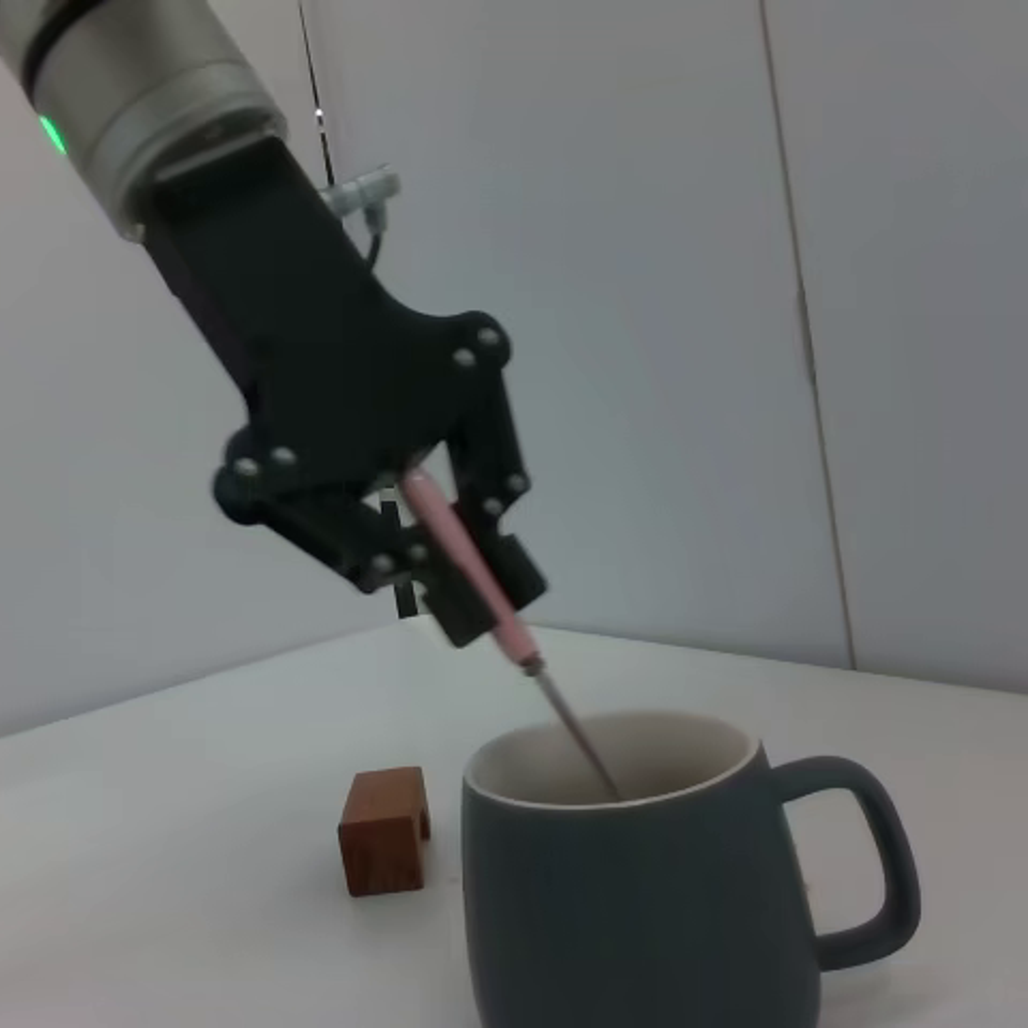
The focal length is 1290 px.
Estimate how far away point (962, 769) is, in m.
0.545
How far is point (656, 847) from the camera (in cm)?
31.6
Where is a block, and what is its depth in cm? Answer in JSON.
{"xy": [382, 829], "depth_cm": 50.6}
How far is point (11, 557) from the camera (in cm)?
90.2
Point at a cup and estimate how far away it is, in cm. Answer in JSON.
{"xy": [654, 909], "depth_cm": 31.7}
